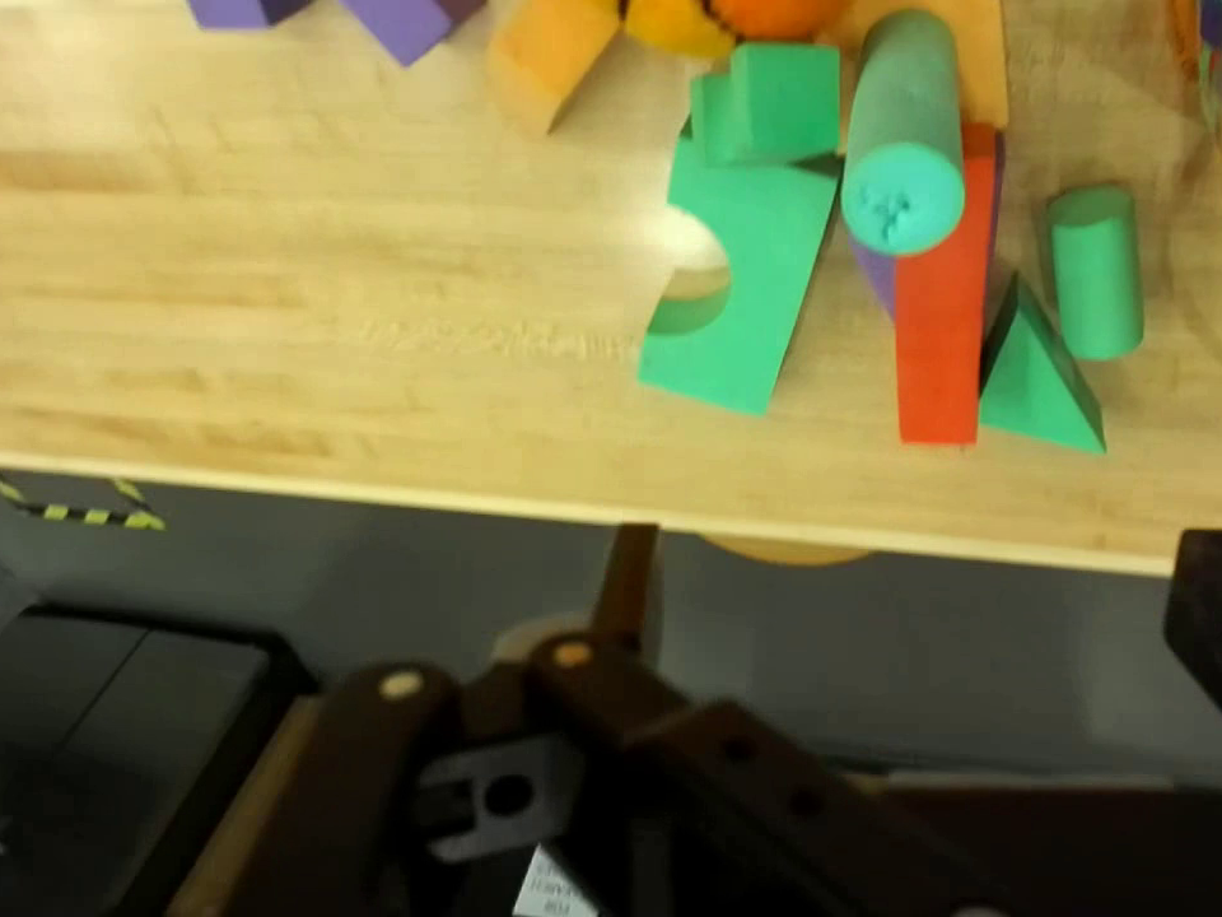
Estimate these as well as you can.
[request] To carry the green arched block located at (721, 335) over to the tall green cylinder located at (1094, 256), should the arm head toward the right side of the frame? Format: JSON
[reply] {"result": "yes"}
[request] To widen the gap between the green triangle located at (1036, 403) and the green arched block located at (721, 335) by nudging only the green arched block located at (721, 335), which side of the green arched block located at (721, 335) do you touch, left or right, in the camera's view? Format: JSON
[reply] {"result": "right"}
